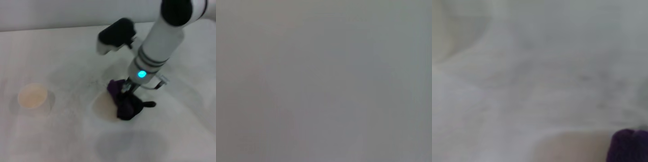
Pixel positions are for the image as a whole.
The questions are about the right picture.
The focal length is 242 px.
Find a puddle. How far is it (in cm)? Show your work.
Position in the image: (571, 157)
Edges: (532, 161), (605, 161)
Size in pixels = 605 − 532 = 73 px
Physical size ≈ 5.6 cm
Distance from the camera = focal length × physical size / size in pixels = 242 × 5.6 / 73 = 18.6 cm
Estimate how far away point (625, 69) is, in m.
0.198
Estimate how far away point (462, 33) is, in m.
0.219
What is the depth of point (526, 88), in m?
0.203
